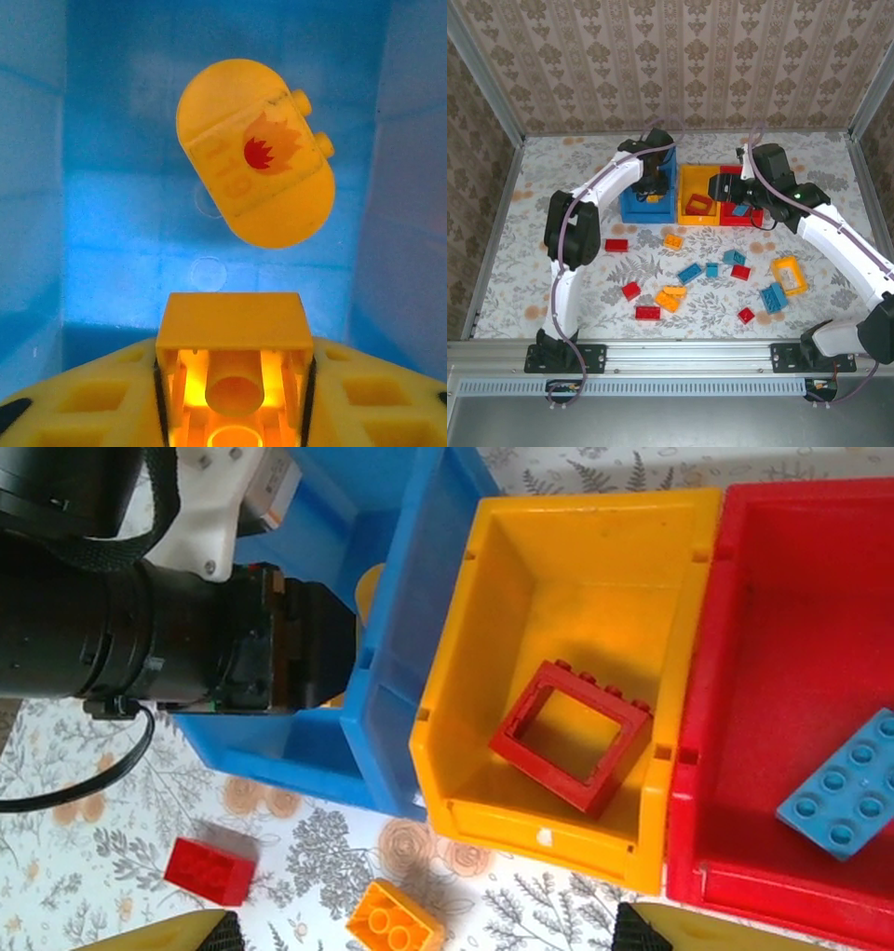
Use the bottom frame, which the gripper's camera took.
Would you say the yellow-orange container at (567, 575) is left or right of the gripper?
Right.

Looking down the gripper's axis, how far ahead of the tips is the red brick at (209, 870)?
Roughly 25.0 centimetres.

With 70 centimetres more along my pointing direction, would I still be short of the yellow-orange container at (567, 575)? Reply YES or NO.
NO.

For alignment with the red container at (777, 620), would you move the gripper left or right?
Right.

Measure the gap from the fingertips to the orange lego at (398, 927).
Roughly 23.8 centimetres.

